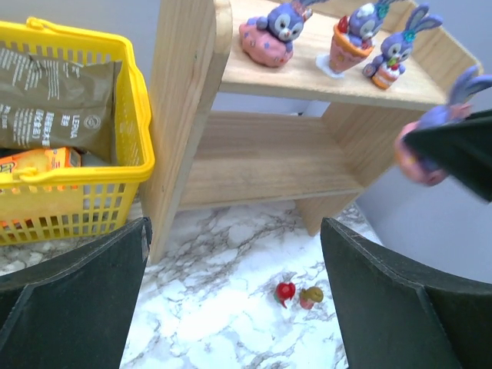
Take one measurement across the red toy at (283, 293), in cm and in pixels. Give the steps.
Actual span ≈ 4.9 cm
Edge pixels: (278, 302), (291, 282)
Apparent span = √((291 − 278)² + (302 − 282)²) = 24 px
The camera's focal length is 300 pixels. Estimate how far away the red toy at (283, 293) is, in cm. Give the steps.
Depth = focal length × actual span / apparent span = 300 × 4.9 / 24 = 61.2 cm
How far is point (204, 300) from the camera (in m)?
0.573
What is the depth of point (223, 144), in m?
0.525
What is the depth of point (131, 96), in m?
0.493
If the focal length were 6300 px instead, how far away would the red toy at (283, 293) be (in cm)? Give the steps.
Depth = focal length × actual span / apparent span = 6300 × 4.9 / 24 = 1286.3 cm
